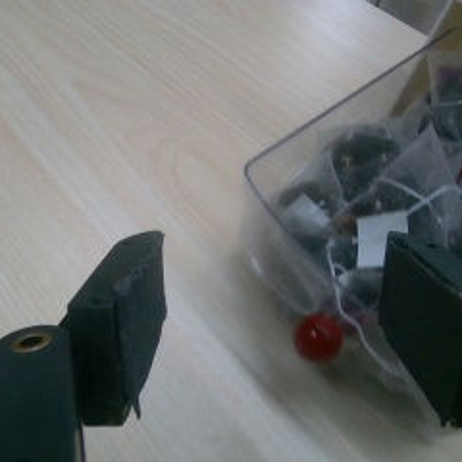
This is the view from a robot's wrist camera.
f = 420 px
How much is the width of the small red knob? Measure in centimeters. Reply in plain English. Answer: The small red knob is approximately 1.7 cm in width.
